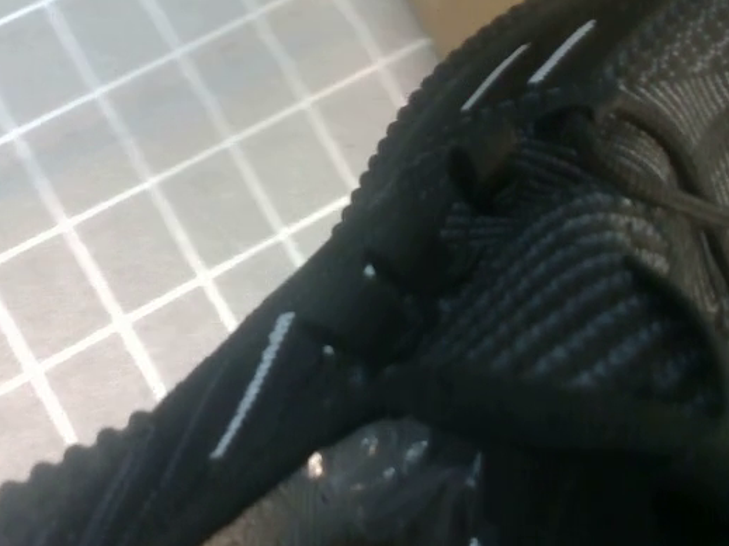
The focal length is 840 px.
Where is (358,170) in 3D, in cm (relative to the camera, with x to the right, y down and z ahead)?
(-0.3, -4.7, 38.3)

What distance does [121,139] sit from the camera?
1.201 feet

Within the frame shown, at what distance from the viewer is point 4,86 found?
362 millimetres

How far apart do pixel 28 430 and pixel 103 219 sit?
0.09 meters

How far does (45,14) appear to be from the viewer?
1.215ft

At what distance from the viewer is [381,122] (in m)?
0.39

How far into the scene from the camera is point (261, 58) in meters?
0.38

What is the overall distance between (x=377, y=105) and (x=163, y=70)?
97 mm

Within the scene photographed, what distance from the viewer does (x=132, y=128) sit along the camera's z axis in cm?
36.8

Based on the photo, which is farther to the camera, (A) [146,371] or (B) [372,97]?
(B) [372,97]

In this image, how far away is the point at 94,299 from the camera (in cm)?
35.3

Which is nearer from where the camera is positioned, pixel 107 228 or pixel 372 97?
pixel 107 228

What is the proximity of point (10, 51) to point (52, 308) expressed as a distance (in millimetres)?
114

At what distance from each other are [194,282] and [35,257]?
0.07 metres

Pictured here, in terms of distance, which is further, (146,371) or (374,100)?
(374,100)

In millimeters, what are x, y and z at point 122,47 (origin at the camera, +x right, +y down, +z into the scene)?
(-107, -100, 374)

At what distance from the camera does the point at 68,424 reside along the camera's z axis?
0.34 m

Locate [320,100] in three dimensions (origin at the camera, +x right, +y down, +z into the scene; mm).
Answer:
(-20, -79, 386)

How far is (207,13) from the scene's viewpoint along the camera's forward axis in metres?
0.38

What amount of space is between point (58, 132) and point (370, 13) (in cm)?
15.1

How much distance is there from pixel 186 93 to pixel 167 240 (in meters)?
0.07
